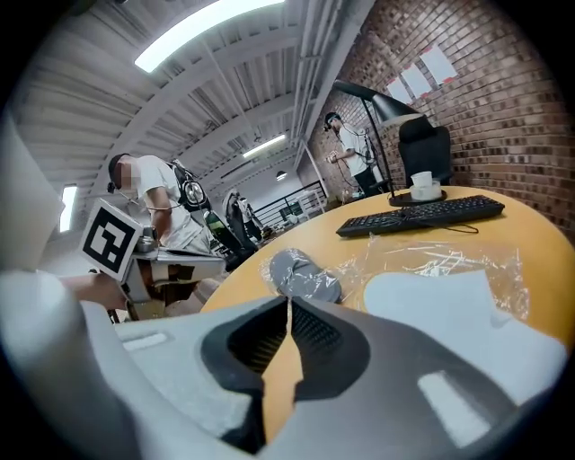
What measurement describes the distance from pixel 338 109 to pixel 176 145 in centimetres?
338.3

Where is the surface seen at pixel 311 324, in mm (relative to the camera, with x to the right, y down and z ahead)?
(14, 62, 77)

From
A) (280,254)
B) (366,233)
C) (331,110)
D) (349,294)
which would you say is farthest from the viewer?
(331,110)

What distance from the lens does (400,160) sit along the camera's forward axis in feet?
4.450

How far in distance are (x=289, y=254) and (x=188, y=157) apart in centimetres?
364.3

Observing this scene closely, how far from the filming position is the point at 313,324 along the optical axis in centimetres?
7.6

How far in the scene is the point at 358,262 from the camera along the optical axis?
268mm

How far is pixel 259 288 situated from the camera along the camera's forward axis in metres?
0.357

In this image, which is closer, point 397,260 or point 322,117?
point 397,260

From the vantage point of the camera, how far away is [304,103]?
2.257 metres

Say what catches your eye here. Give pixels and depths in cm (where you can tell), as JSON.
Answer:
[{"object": "keyboard", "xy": [421, 214]}, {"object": "white slipper", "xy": [440, 302]}, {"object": "grey slipper", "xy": [300, 272], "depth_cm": 28.5}]

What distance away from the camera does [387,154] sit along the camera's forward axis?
1517 millimetres

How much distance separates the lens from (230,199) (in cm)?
164.2

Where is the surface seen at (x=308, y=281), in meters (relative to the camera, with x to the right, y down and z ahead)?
(0.037, 0.099, 0.248)

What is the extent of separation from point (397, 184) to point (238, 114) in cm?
329.7

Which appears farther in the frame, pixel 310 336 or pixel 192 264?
pixel 192 264

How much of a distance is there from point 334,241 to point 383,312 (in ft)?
0.997

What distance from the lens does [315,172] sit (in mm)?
4640
